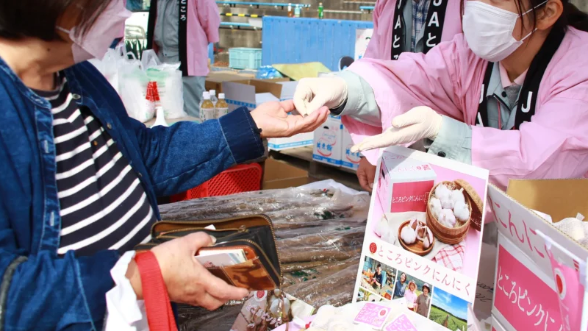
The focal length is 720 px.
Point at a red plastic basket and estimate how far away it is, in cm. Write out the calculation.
Location: (226, 183)
Edges: (171, 198), (261, 172)
Apparent span = √((261 − 171)² + (198 − 172)²) = 94 px
Actual span ≈ 31.8 cm
Distance from the camera = focal length × actual span ÷ apparent span = 720 × 31.8 ÷ 94 = 243.6 cm
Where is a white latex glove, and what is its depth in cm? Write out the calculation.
Location: (406, 129)
Edges: (351, 150), (442, 116)
Apparent span = √((442 − 351)² + (150 − 116)²) = 97 px
Actual span ≈ 17.8 cm
Distance from the camera = focal length × actual span ÷ apparent span = 720 × 17.8 ÷ 97 = 132.1 cm
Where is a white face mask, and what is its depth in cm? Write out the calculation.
Location: (491, 30)
Edges: (463, 15), (518, 46)
Apparent span = √((518 − 463)² + (46 − 15)²) = 63 px
Actual span ≈ 13.0 cm
Distance from the camera = focal length × actual span ÷ apparent span = 720 × 13.0 ÷ 63 = 148.6 cm
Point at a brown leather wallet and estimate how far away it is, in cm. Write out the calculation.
Location: (231, 238)
Edges: (154, 223), (278, 262)
Apparent span = √((278 − 154)² + (262 − 223)²) = 130 px
Actual span ≈ 19.4 cm
Distance from the camera = focal length × actual span ÷ apparent span = 720 × 19.4 ÷ 130 = 107.4 cm
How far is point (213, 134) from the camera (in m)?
1.388
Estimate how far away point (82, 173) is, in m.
1.091
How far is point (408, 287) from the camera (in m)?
1.249
